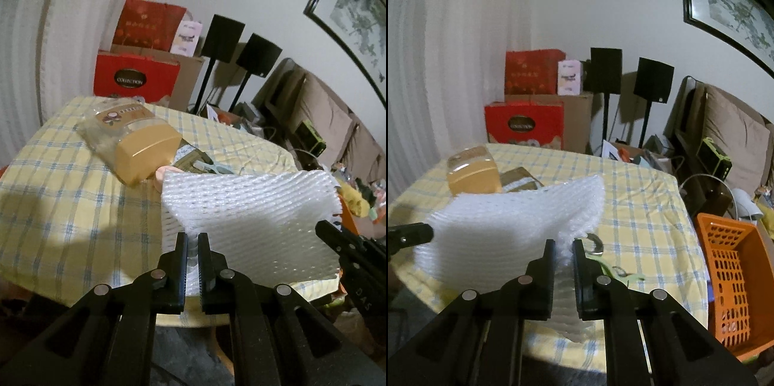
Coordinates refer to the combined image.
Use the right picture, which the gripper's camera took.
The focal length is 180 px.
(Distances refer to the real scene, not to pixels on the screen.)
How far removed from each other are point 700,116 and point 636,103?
15.65 inches

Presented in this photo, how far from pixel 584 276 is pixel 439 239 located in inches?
6.21

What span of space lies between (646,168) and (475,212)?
37.0 cm

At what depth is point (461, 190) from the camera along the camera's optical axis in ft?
0.786

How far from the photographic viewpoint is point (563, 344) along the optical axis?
12.8 cm

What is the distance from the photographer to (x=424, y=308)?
11.8cm

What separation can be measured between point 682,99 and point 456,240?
1204 mm

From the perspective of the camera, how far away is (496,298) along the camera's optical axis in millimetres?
59

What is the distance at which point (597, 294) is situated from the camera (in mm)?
71

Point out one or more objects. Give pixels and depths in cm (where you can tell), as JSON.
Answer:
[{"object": "orange plastic basket", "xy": [737, 276]}, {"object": "metal ring", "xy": [597, 242]}, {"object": "brown box", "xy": [520, 178], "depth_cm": 33.3}, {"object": "sheet", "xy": [508, 226], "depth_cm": 15.6}]

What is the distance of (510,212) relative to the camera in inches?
6.52

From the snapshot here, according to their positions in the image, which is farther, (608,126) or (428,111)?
(608,126)

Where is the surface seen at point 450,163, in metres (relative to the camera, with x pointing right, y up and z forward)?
(-0.232, 0.055, 0.263)

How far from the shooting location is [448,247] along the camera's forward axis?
0.142 metres

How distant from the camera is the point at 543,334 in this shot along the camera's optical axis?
13.5 centimetres

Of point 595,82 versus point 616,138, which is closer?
point 595,82

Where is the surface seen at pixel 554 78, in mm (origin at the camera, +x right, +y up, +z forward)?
(-98, 478, 648)

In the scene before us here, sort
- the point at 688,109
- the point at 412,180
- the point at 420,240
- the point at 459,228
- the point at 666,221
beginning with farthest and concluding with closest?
the point at 688,109
the point at 412,180
the point at 666,221
the point at 459,228
the point at 420,240
